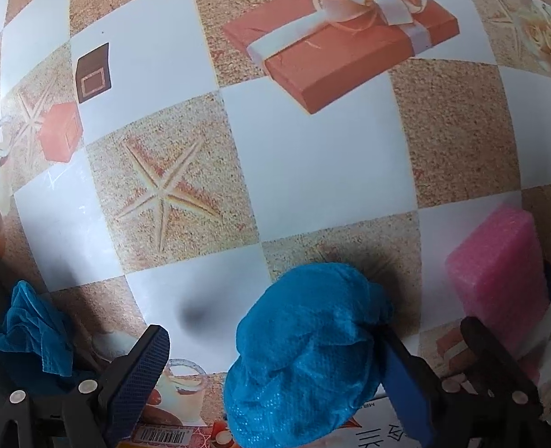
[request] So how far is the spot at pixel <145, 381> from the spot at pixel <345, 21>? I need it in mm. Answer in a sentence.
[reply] The real-world distance between the spot at pixel <145, 381> and the spot at pixel <345, 21> is approximately 156 mm.
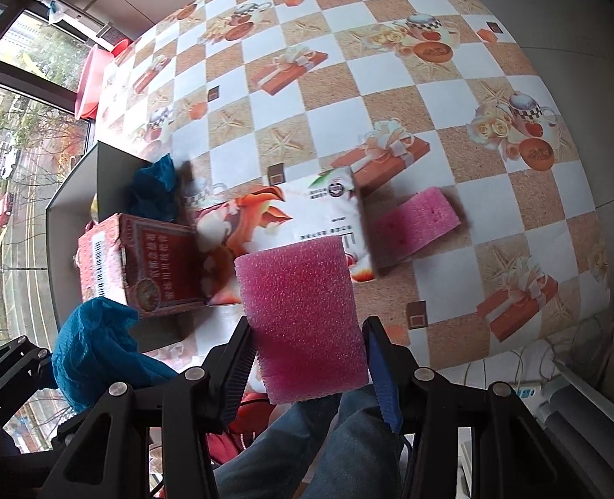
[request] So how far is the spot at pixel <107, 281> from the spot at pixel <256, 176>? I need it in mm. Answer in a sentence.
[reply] The real-world distance between the spot at pixel <107, 281> and the spot at pixel <256, 176> is approximately 192 mm.
